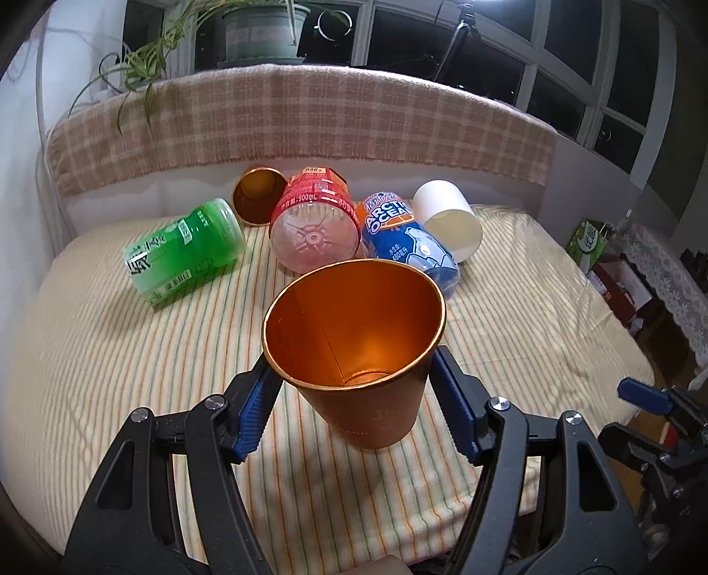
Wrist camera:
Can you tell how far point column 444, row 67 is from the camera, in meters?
0.333 meters.

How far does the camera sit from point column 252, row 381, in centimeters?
8.3 centimeters.

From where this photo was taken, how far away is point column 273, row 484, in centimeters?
12.9 centimeters.

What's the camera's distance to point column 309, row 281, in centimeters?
12.3 centimeters.

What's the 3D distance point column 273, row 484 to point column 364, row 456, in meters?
0.062 meters.

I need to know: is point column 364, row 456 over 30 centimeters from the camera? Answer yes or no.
No.

